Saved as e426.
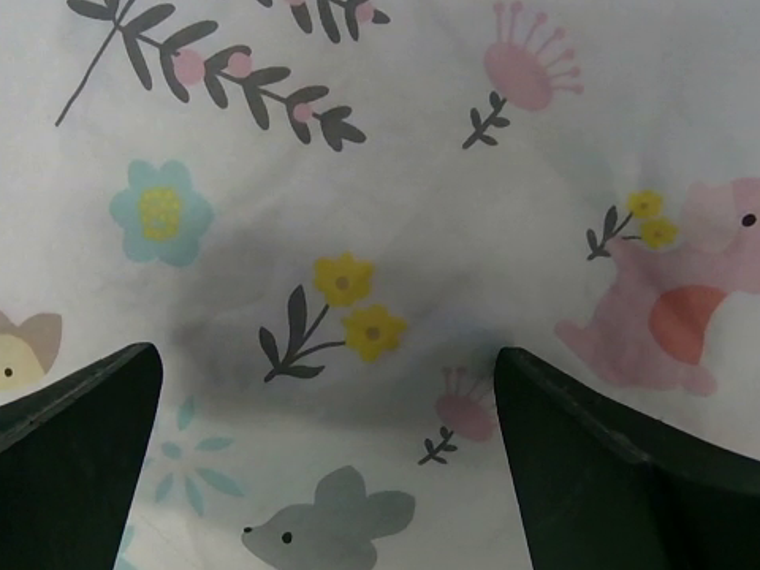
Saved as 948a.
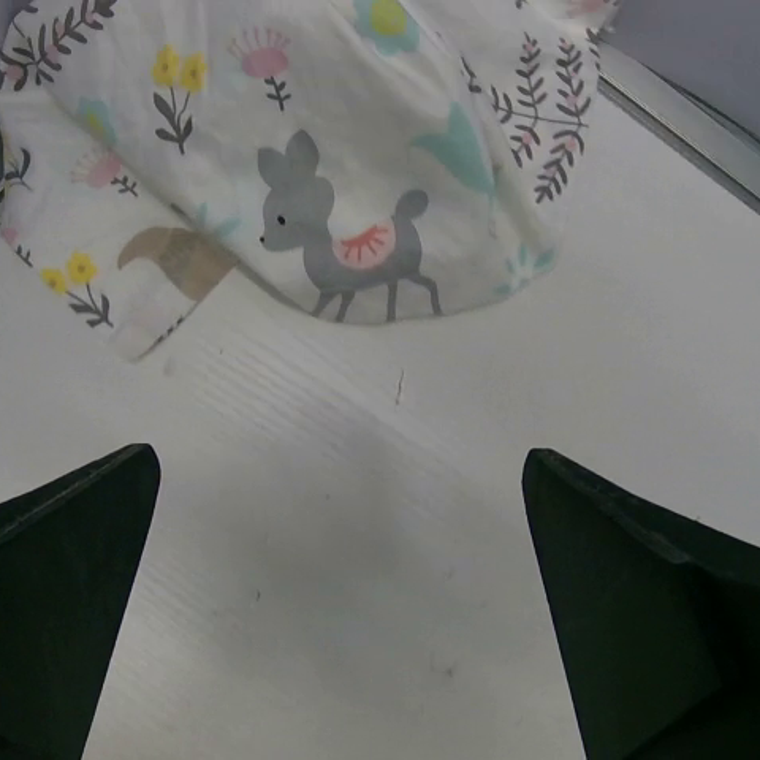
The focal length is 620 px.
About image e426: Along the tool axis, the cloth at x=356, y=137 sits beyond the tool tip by 31 millimeters.
